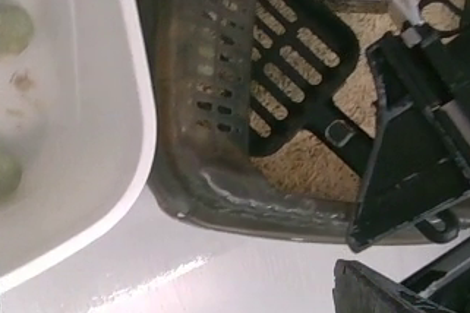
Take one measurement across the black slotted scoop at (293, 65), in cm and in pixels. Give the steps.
Actual size ~ 6.2 cm
Edges: (252, 64), (354, 68)
Size in pixels = sqrt((354 - 252)**2 + (68 - 64)**2) = 102 px
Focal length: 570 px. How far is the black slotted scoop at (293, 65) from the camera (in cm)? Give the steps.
Distance = focal length * actual size / size in pixels = 570 * 6.2 / 102 = 34.6 cm
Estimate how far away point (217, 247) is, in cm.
42.4
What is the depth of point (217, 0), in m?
0.32
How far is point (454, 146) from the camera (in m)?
0.30
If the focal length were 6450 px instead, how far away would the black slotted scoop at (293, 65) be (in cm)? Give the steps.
Distance = focal length * actual size / size in pixels = 6450 * 6.2 / 102 = 392.1 cm
